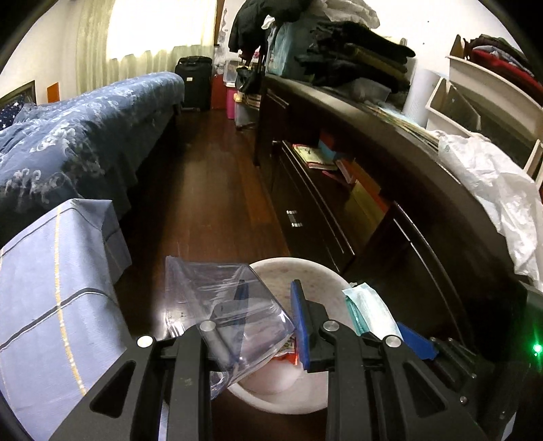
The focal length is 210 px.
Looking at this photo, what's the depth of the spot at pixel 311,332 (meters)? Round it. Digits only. 0.08
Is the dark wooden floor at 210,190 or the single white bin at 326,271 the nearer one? single white bin
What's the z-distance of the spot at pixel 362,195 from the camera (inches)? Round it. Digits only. 22
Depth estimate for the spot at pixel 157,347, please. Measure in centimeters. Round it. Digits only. 6
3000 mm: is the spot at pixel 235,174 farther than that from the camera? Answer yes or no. No
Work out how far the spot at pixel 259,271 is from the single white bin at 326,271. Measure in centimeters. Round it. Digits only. 10
